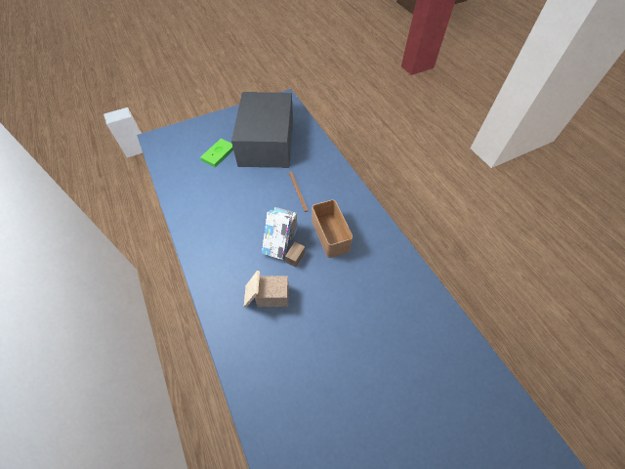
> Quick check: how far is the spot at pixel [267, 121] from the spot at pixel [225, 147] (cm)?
15
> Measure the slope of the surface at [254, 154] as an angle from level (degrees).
90
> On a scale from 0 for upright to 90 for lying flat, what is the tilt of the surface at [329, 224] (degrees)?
90
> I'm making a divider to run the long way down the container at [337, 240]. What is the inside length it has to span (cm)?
12
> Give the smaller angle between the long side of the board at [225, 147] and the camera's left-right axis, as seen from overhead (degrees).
59
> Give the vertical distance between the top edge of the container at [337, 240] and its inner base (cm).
6
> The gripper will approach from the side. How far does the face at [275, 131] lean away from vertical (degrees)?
90
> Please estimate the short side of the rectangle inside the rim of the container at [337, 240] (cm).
6
